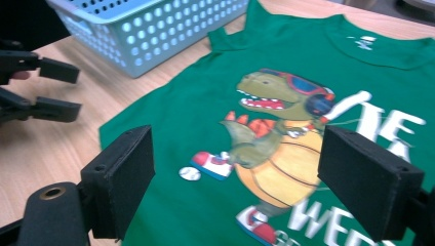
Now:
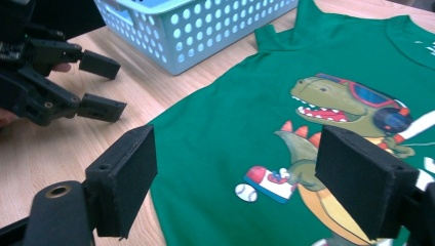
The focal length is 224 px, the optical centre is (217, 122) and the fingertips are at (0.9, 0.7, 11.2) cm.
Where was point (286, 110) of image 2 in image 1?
[231, 102]
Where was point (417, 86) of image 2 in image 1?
[344, 75]
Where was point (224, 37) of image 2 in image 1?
[179, 41]
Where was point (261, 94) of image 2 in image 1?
[210, 90]
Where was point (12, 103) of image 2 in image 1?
out of view
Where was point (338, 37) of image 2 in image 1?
[282, 36]
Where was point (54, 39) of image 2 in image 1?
[11, 49]
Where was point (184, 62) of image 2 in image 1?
[142, 65]
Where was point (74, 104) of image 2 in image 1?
[24, 106]
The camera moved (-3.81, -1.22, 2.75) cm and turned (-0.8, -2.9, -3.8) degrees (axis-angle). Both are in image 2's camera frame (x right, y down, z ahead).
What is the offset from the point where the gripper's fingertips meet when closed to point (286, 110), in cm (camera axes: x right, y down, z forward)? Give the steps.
In image 1: (231, 102)
Lens distortion: small
Without the rotation = (231, 102) rotated by (0.8, 2.9, 3.8) degrees = (244, 100)
Parallax in x = 244 - 286 = -42 px
Pixels from centre = 244 - 217 = 27 px
Depth = (focal length × move right - pixels from centre × move ahead) / parallax = (224 × (-3.81) - 27 × 2.75) / (-42) = (-853.44 - 74.25) / (-42) = -927.69 / (-42) = 22.1 cm
Right of the camera = (x - centre x) × depth / focal length = (286 - 217) × 22.1 / 224 = 6.8 cm
Down from the camera = (y - centre y) × depth / focal length = (110 - 122) × 22.1 / 224 = -1.2 cm
From the fingertips = (right, down, depth) - fingertips = (6.8, -1.2, 22.1) - (0.9, 0.7, 11.2) = (5.9, -1.9, 10.9) cm
Between the fingers? no
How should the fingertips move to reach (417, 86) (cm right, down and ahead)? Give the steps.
In image 1: (344, 75)
Lens distortion: small
Without the rotation = (344, 75) rotated by (0.8, 2.9, 3.8) degrees = (363, 79)
Parallax in x = 363 - 417 = -54 px
Pixels from centre = 363 - 217 = 146 px
Depth = (focal length × move right - pixels from centre × move ahead) / parallax = (224 × (-3.81) - 146 × 2.75) / (-54) = (-853.44 - 401.5) / (-54) = -1254.94 / (-54) = 23.2 cm
Right of the camera ≈ 21.0 cm
Down from the camera ≈ -3.8 cm
From the fingertips = (right, down, depth) - fingertips = (21.0, -3.8, 23.2) - (0.9, 0.7, 11.2) = (20.1, -4.5, 12.0) cm
Between the fingers? no
